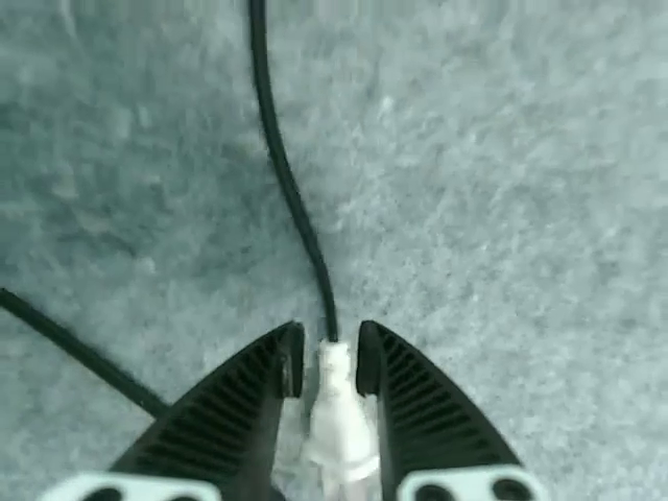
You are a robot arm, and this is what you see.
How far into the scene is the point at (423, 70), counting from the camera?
13.4 centimetres
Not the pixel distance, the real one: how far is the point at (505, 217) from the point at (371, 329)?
5.3 centimetres
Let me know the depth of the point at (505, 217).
14.0 centimetres
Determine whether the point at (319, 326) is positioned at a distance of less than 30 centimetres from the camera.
yep
